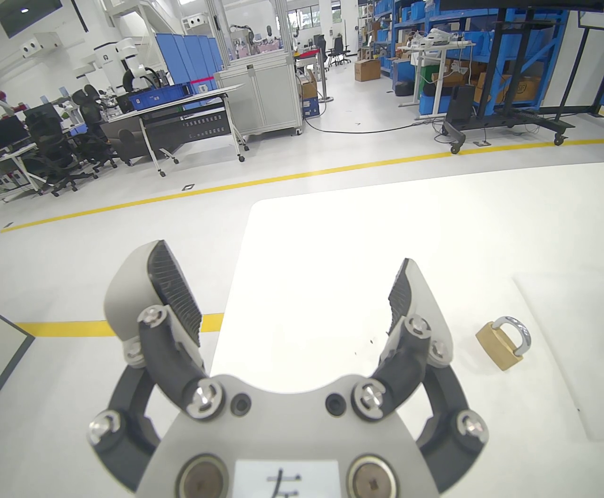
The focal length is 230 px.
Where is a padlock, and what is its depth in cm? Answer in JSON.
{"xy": [505, 345], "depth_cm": 21.7}
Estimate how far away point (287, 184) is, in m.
2.02
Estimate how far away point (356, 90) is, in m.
4.32
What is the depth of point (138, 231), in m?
1.89
